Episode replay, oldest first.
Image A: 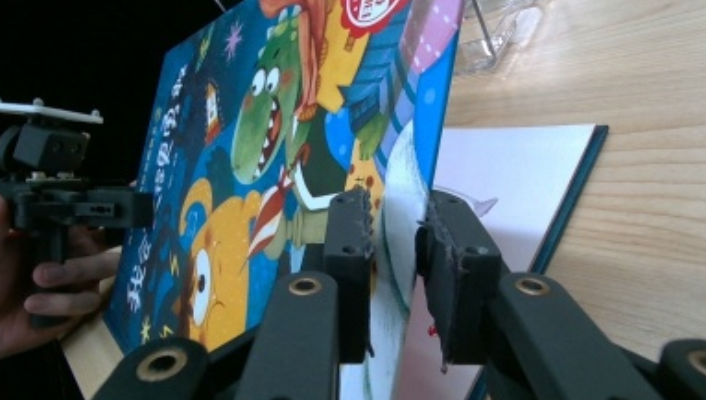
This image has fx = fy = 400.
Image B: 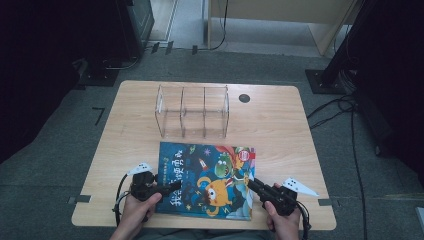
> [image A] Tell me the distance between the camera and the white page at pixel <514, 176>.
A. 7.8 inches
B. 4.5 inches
A
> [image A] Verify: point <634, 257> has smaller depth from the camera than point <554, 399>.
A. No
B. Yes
A
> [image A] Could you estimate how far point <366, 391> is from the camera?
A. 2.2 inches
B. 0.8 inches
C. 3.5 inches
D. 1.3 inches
C
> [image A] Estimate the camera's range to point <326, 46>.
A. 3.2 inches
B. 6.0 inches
B
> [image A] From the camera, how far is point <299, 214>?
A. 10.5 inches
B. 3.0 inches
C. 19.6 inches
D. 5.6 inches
D
